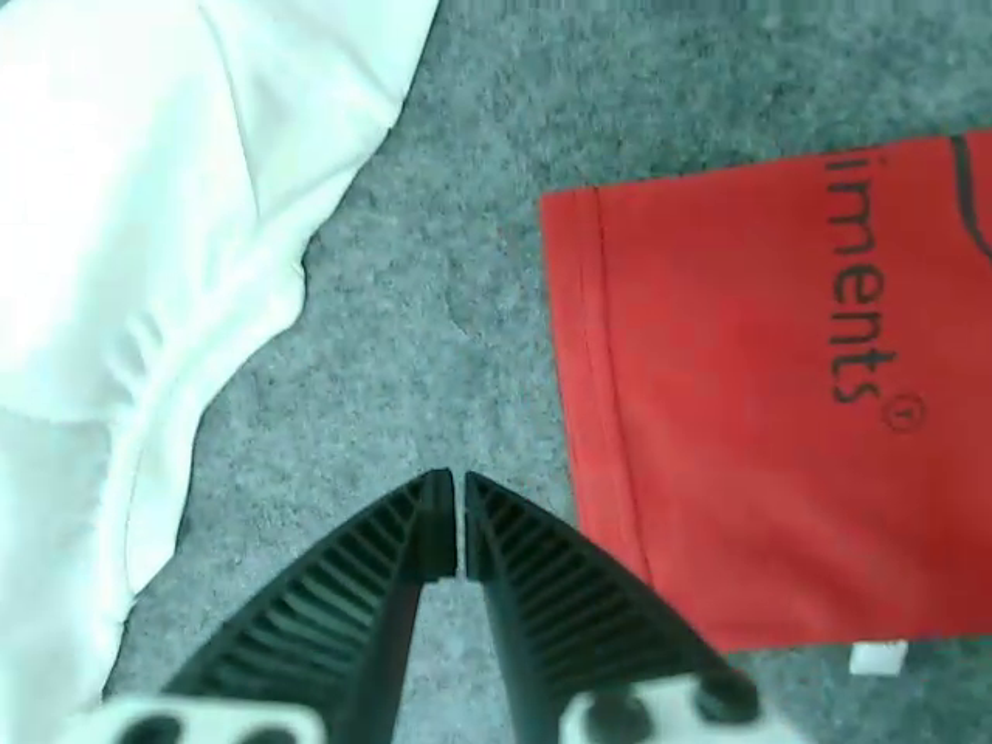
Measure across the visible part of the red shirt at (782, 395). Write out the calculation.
Physical span ≈ 15.1 cm
Opposite edges: (765, 162), (801, 643)
Span in the image = √((801 - 765)² + (643 - 162)²) = 482 px
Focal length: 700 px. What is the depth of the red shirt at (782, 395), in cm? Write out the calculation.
Distance from the camera = focal length · physical span / span in the image = 700 · 15.1 / 482 = 21.9 cm
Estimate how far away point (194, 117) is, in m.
0.177
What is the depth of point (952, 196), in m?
0.199
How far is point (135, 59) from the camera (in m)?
0.172
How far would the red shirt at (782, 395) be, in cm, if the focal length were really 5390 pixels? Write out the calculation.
Distance from the camera = focal length · physical span / span in the image = 5390 · 15.1 / 482 = 168.9 cm
